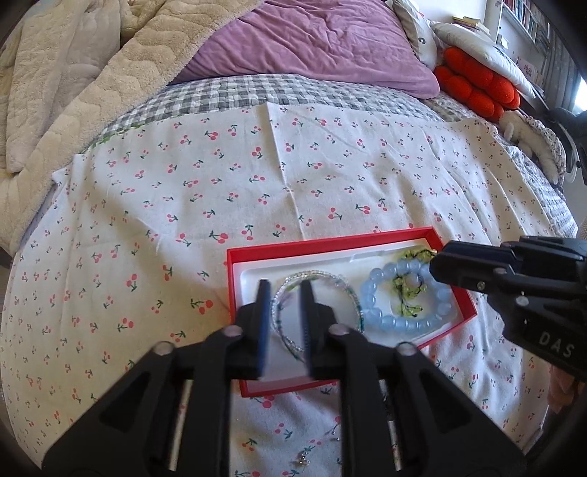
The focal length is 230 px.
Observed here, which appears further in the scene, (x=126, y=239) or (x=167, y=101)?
(x=167, y=101)

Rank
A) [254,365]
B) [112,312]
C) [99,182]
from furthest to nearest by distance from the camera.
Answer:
1. [99,182]
2. [112,312]
3. [254,365]

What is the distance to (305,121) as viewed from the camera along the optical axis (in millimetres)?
288

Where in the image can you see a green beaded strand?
(405, 294)

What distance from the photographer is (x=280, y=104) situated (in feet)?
1.01

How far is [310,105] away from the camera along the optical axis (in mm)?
299

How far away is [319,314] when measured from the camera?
90 mm

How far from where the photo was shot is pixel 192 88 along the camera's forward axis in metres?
0.34

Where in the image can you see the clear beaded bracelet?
(345, 284)

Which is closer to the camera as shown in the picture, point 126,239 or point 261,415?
point 261,415

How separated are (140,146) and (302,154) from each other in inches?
8.91

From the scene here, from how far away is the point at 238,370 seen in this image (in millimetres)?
65

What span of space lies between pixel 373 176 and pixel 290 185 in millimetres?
113

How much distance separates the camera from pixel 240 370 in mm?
65

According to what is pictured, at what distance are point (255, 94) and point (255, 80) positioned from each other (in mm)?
85

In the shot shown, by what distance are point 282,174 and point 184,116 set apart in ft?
0.55

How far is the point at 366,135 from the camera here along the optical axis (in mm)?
310

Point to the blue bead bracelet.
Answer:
(400, 323)

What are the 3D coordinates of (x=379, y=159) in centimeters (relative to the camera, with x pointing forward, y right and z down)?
(29.6, 13.9, -10.5)

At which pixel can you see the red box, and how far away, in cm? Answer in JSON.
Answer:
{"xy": [235, 279], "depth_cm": 14.4}

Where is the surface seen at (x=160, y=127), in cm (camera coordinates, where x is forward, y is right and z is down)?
(25.9, -17.4, -14.5)
